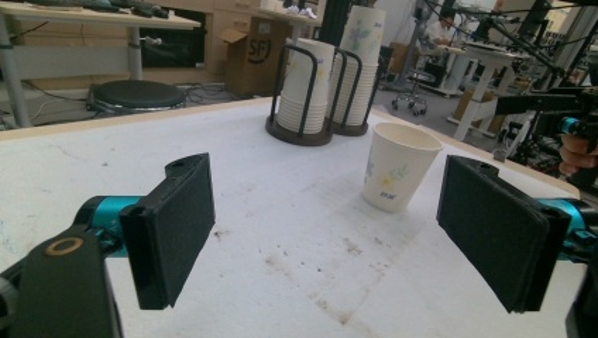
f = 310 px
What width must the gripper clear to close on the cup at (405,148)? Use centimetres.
Around 5.7 centimetres
